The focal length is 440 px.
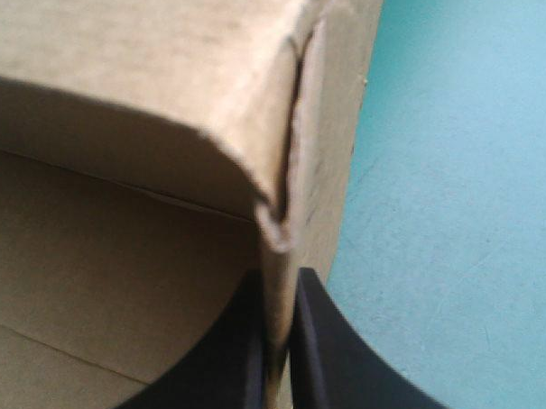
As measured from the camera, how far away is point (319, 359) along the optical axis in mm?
78

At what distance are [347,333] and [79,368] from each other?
16.5 cm

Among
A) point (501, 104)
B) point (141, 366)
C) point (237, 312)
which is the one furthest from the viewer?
point (501, 104)

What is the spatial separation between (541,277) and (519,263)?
0.040 ft

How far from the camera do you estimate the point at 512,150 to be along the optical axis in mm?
281

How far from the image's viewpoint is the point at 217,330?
88 mm

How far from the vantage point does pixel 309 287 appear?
0.106 metres

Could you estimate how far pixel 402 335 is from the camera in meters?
0.223

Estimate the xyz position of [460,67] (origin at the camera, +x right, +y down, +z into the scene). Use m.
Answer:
(0.136, -0.100, 0.321)

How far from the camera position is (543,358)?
0.217 meters

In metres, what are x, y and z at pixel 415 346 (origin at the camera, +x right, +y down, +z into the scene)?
(0.069, 0.069, 0.221)

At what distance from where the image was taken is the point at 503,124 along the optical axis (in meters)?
0.292

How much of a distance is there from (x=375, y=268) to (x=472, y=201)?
74mm

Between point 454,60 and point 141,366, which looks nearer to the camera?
point 141,366

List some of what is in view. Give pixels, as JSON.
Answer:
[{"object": "box", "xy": [149, 70]}]

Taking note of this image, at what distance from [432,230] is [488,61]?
6.05 inches

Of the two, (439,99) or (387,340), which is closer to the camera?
(387,340)

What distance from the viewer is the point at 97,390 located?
0.676ft
